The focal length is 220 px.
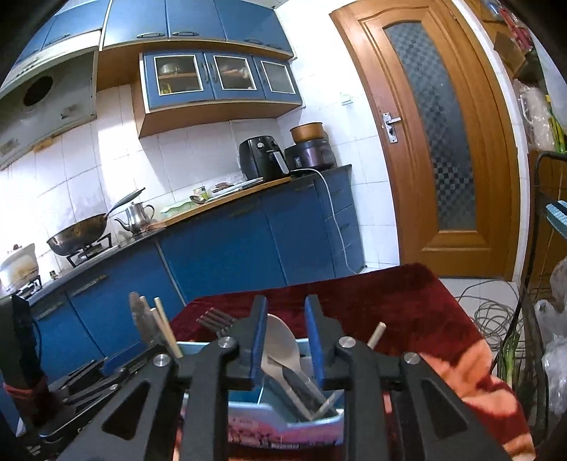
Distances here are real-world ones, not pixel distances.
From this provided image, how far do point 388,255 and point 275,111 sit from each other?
133.4 centimetres

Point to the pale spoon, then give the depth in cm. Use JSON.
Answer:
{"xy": [280, 340], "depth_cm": 15.8}

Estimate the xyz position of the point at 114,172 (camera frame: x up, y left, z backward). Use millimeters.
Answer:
(396, 907, -850)

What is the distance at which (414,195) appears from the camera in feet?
3.50

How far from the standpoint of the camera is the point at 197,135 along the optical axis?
115.8 centimetres

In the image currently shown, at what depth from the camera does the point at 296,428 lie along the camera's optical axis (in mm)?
122

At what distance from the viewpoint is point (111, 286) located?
1.698ft

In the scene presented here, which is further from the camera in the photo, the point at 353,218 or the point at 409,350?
the point at 353,218

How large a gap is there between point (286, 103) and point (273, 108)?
0.327ft

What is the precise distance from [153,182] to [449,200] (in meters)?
1.67

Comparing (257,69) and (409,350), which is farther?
(257,69)

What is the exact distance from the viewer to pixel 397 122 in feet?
3.09

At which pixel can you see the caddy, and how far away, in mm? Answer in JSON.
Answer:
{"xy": [284, 426], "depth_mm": 121}

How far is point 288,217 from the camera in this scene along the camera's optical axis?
102.7 centimetres

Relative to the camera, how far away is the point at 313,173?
111.3 centimetres

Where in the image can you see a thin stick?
(376, 335)

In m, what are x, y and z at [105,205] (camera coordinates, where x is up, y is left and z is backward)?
(0.210, 0.934, -0.833)

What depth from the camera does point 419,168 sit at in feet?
3.23

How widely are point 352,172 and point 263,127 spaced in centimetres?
75.2

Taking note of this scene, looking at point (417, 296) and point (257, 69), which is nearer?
point (417, 296)
